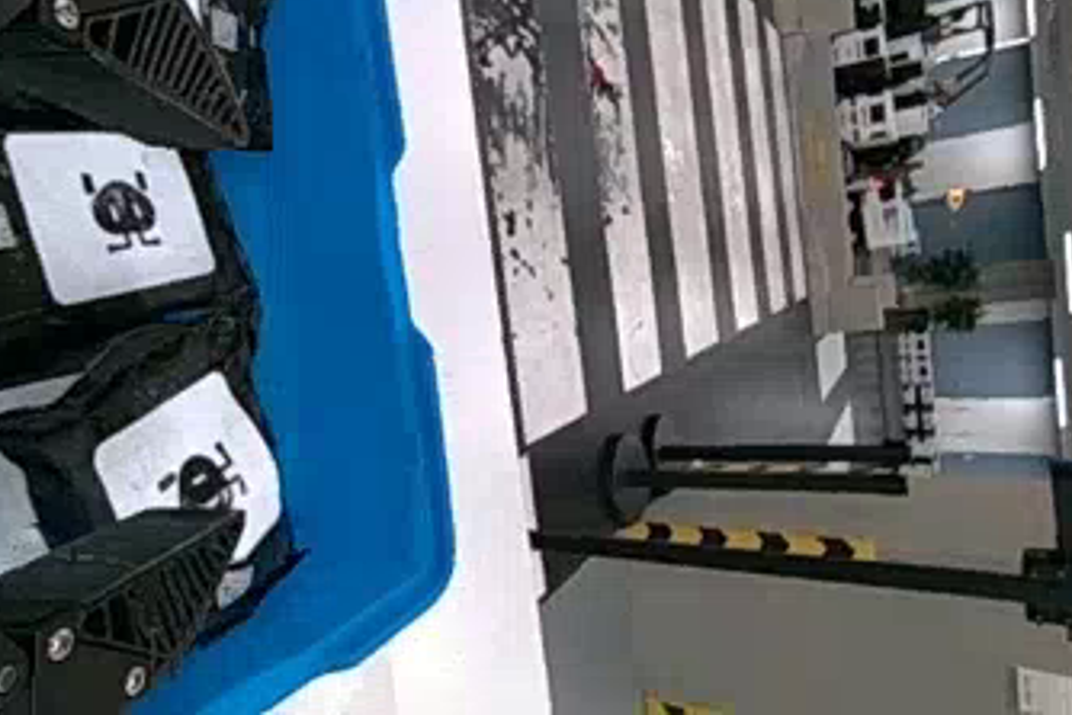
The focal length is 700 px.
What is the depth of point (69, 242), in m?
0.230
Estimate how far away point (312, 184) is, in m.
0.319
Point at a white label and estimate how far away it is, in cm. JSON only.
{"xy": [107, 190], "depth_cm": 24.3}
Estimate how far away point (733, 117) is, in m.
4.238
